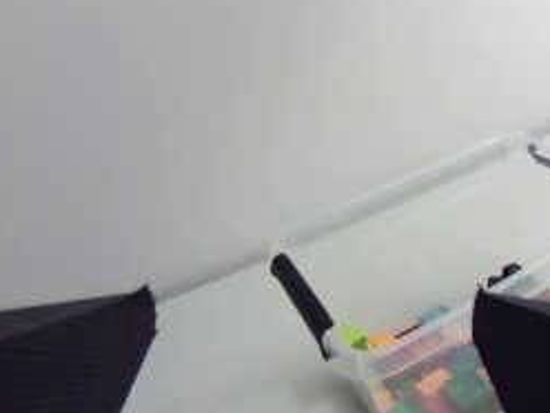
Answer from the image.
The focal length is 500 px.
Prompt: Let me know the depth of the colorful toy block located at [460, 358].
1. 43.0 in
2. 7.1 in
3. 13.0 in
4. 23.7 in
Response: 3

